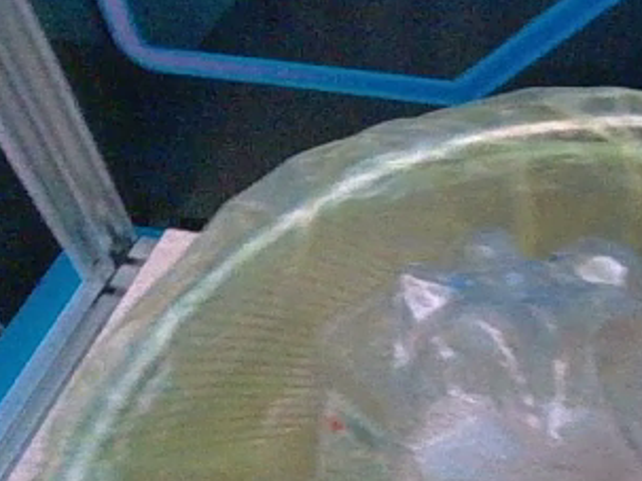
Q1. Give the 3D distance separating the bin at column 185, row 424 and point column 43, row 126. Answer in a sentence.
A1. The distance is about 410 millimeters.

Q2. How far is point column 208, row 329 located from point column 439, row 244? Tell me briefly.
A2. ~79 millimeters

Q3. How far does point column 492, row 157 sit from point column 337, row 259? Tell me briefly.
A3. Somewhere around 54 millimeters.

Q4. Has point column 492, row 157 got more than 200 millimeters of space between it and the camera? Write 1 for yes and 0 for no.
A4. 1

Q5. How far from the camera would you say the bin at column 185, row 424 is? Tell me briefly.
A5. Somewhere near 205 millimeters.

